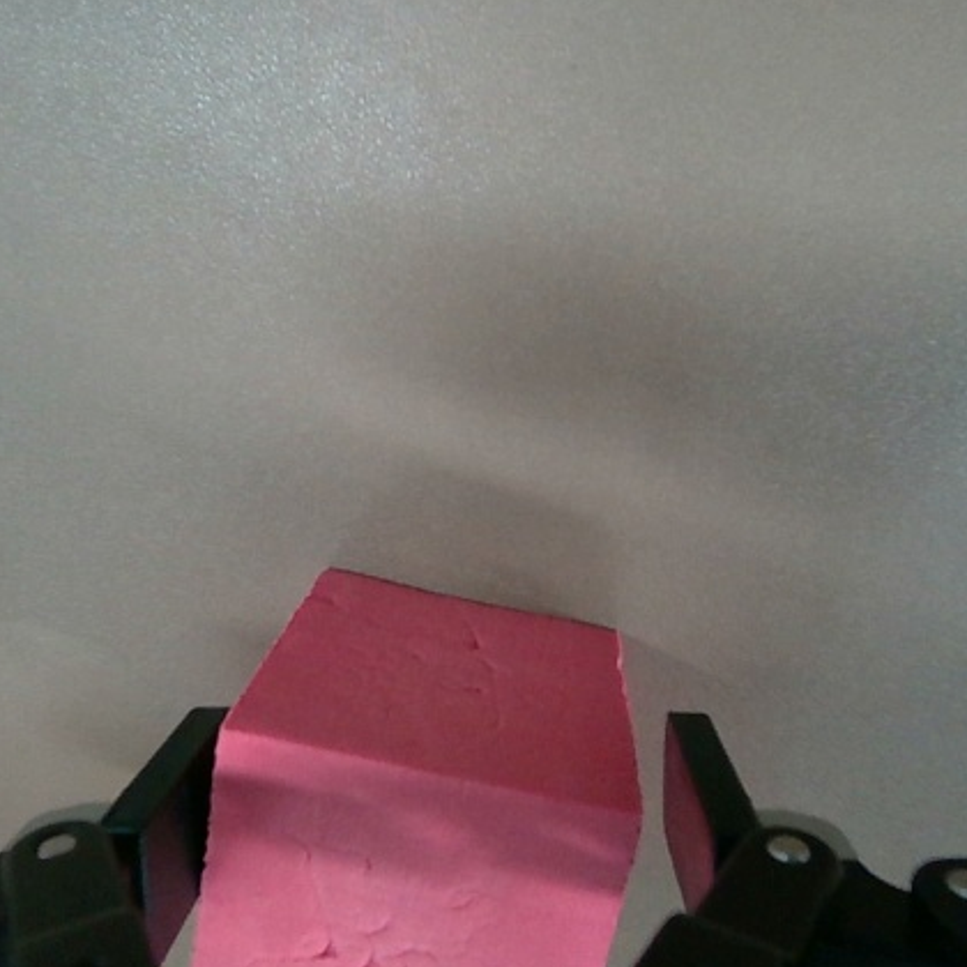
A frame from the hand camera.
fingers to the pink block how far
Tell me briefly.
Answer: About 4.0 centimetres straight-line.
